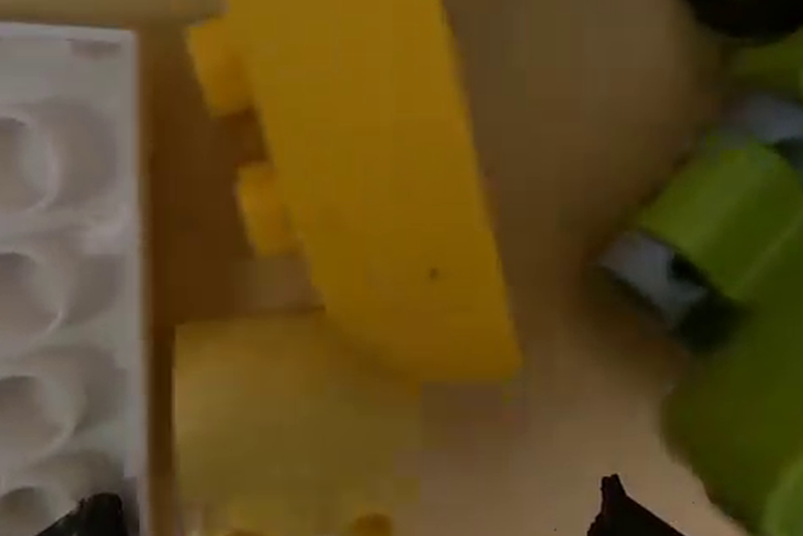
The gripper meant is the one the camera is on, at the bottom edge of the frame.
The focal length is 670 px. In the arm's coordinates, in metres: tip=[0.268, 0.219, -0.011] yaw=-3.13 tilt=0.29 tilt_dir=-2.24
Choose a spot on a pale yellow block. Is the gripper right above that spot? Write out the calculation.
Pale yellow block: at (295, 426)
Going straight down, the gripper lands at: (356, 533)
Error right in the image ≈ -0.008 m
Error up in the image ≈ 0.018 m
Image right, in the arm's axes = (cos(yaw), sin(yaw)) = (cos(-3.13), sin(-3.13)) = (-1.000, -0.012)
Image up, in the arm's axes = (-sin(yaw), cos(yaw)) = (0.012, -1.000)
Move = error right · image right + error up · image up = -0.008 · (-1.000, -0.012) + 0.018 · (0.012, -1.000) = (0.008, -0.018) m
Target = tip + move = (0.268, 0.219) + (0.008, -0.018) = (0.276, 0.201) m
Distance to move = √(0.008² + (-0.018)²) = 0.01970 m
Lined up (within 0.02 m)? 0.01970 < 0.02, so yes
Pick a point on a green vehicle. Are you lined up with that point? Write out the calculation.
Green vehicle: at (759, 273)
Going straight down, the gripper lands at: (356, 533)
Error right in the image ≈ 0.058 m
Error up in the image ≈ 0.036 m
Image right, in the arm's axes = (cos(yaw), sin(yaw)) = (cos(-3.13), sin(-3.13)) = (-1.000, -0.012)
Image up, in the arm's axes = (-sin(yaw), cos(yaw)) = (0.012, -1.000)
Move = error right · image right + error up · image up = 0.058 · (-1.000, -0.012) + 0.036 · (0.012, -1.000) = (-0.058, -0.037) m
Target = tip + move = (0.268, 0.219) + (-0.058, -0.037) = (0.210, 0.182) m
Distance to move = √((-0.058)² + (-0.037)²) = 0.069 m
Lined up (within 0.02 m)? 0.069 ≥ 0.02, so no
